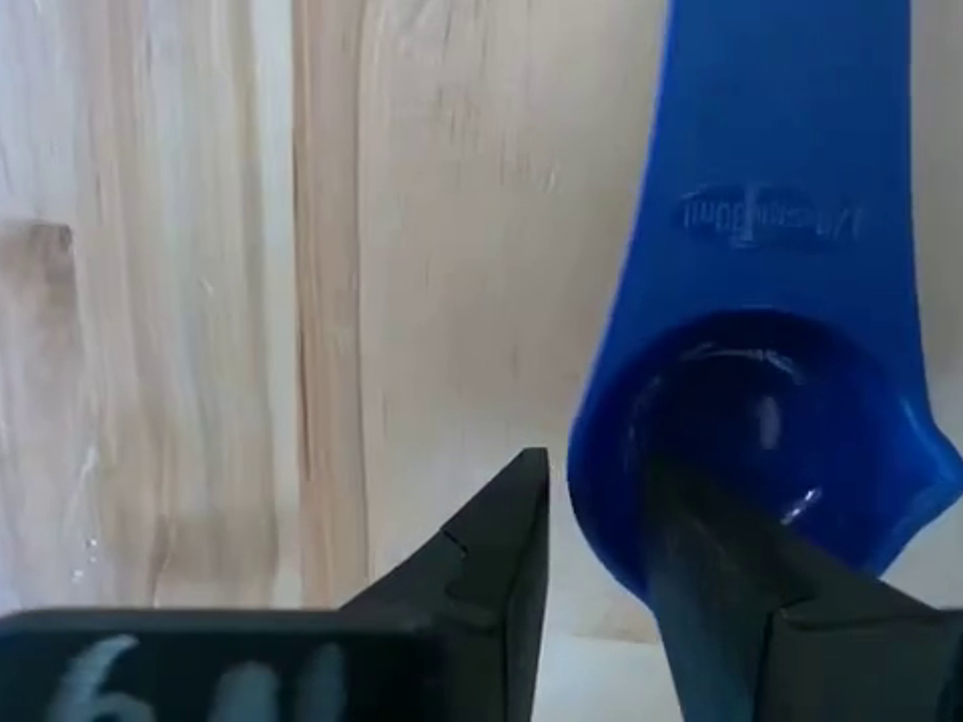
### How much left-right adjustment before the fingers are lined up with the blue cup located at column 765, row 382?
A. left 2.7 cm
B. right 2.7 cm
B

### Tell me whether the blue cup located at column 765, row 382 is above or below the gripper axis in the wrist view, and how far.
up 1.6 cm

